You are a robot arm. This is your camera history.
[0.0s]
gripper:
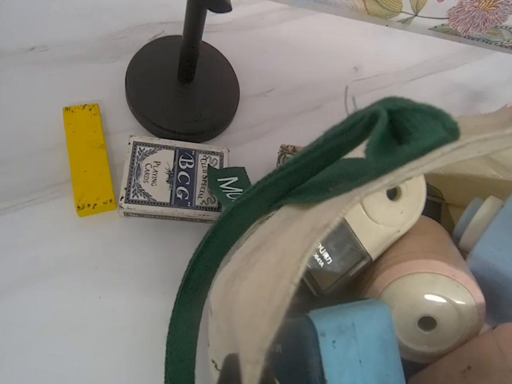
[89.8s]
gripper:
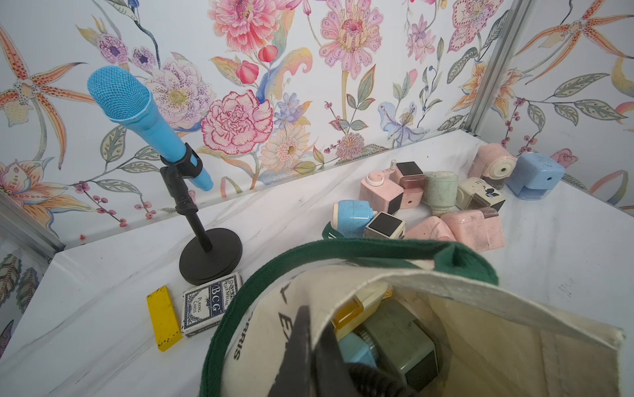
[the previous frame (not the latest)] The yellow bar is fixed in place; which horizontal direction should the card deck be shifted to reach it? Left.
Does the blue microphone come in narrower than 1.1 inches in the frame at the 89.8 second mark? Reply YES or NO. NO.
